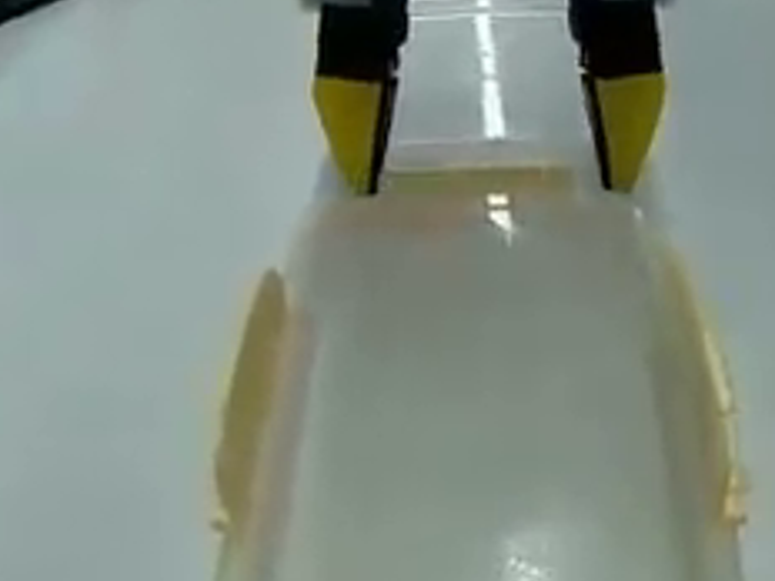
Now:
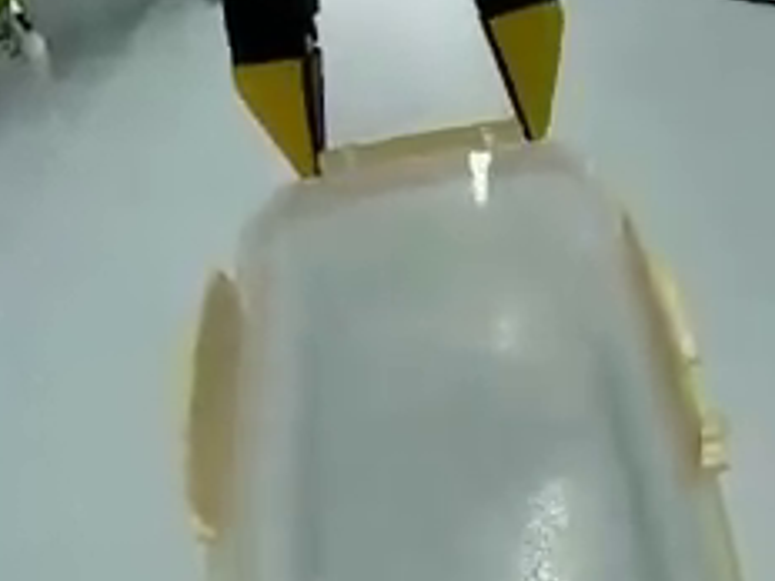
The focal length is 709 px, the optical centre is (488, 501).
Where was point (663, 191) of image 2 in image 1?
out of view
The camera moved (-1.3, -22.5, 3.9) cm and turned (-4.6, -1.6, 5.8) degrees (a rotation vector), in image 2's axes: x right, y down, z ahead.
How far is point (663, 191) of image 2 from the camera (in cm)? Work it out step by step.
Same point in image 1: out of view, so can't triangulate
Estimated depth ≈ 27.3 cm
